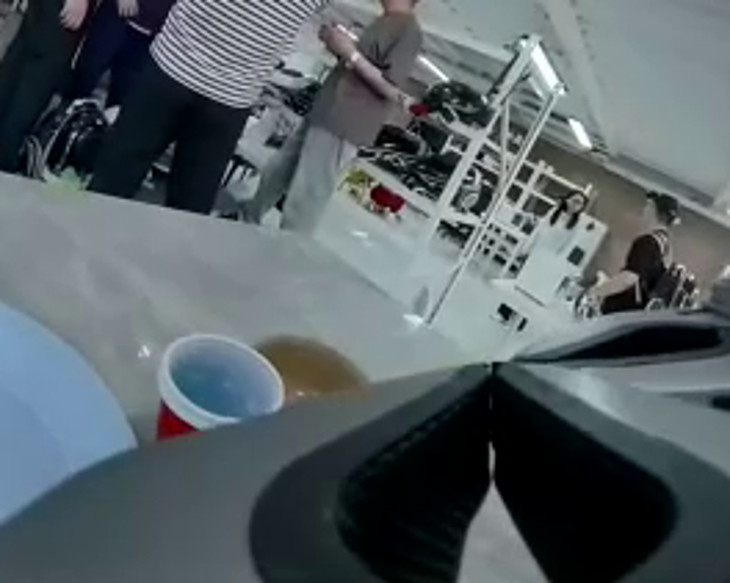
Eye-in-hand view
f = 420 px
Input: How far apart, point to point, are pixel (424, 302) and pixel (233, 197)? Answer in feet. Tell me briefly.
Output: Around 5.6 feet, point to point.
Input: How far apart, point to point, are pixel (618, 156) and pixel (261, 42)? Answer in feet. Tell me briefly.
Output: Around 16.1 feet, point to point.
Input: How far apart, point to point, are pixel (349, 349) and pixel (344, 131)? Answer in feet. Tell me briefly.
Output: Around 5.0 feet, point to point.
